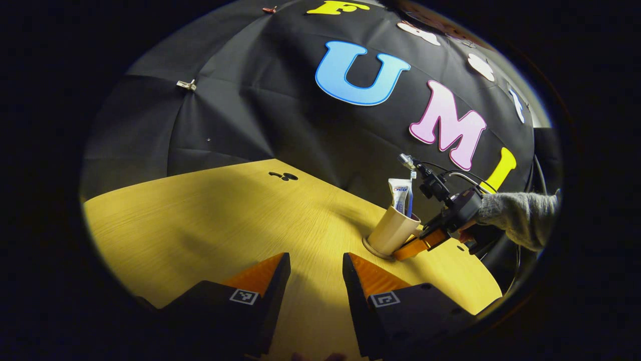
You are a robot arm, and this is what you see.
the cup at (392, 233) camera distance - 28 centimetres.
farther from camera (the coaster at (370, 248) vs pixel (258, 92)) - Pixel (258, 92).
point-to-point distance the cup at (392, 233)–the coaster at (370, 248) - 6 centimetres.
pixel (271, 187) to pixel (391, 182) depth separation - 11 centimetres.
